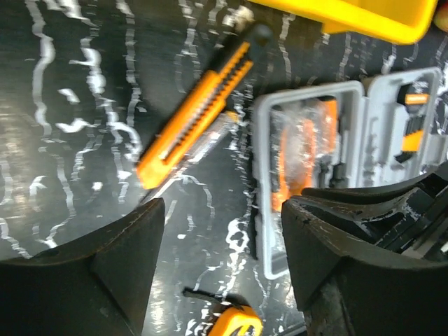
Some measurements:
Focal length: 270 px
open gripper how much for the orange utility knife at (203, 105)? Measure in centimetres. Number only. 2.7
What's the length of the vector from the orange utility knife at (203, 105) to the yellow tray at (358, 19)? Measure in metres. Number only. 0.127
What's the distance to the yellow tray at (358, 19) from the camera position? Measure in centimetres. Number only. 19.1
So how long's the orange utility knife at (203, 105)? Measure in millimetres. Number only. 155
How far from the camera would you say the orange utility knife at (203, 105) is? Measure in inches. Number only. 8.4
